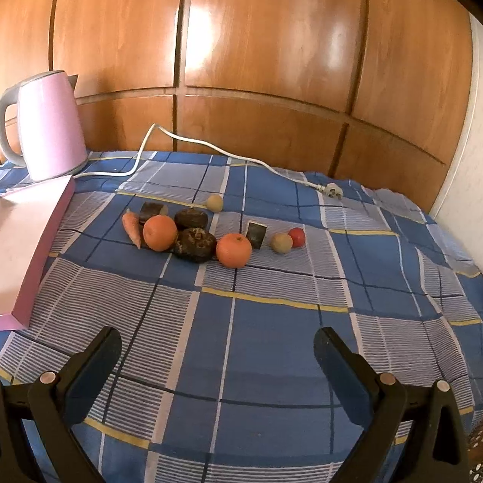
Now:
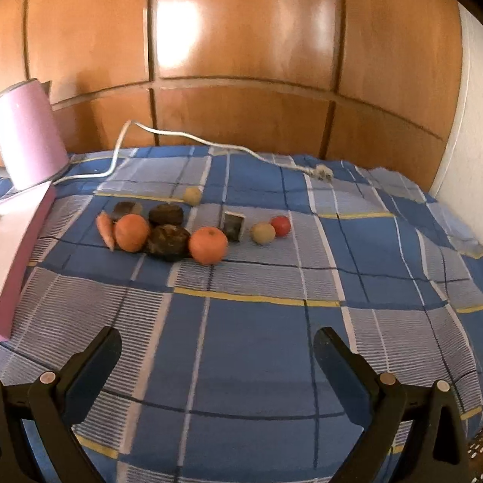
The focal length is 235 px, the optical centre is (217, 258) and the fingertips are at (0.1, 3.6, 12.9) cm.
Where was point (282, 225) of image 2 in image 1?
[298, 237]
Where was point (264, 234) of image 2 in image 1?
[283, 244]
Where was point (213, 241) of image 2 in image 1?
[240, 247]
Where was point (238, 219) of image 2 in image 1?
[261, 228]
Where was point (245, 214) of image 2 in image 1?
[267, 224]
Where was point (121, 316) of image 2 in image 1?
[150, 311]
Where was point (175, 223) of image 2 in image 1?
[201, 227]
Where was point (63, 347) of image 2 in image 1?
[90, 337]
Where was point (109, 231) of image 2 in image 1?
[136, 229]
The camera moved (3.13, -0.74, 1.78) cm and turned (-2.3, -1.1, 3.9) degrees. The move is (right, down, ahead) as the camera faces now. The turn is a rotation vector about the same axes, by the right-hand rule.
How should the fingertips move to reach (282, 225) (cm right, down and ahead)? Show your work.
Same point in image 1: (298, 237)
Lens distortion: too large to triangulate
Depth ≈ 26.7 cm
Right of the camera ≈ 7.7 cm
Down from the camera ≈ -3.9 cm
From the fingertips = (right, down, depth) - fingertips = (7.7, -3.9, 26.7) - (0.1, 3.6, 12.9) = (7.6, -7.5, 13.8) cm
Between the fingers? no
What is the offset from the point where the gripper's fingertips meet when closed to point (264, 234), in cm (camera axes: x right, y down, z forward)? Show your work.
Same point in image 1: (283, 244)
Lens distortion: small
Corrected for the turn = (283, 244) rotated by (2.3, 1.1, -3.9) degrees = (287, 230)
Shift in x = 287 - 264 = 23 px
Pixels from centre = 287 - 217 = 70 px
Depth = (focal length × move right - pixels from centre × move ahead) / shift = (235 × 3.13 - 70 × 1.78) / 23 = (735.55 - 124.6) / 23 = 610.95 / 23 = 26.6 cm
Right of the camera ≈ 5.5 cm
Down from the camera ≈ -2.8 cm
From the fingertips = (right, down, depth) - fingertips = (5.5, -2.8, 26.6) - (0.1, 3.6, 12.9) = (5.4, -6.4, 13.7) cm
Between the fingers? no
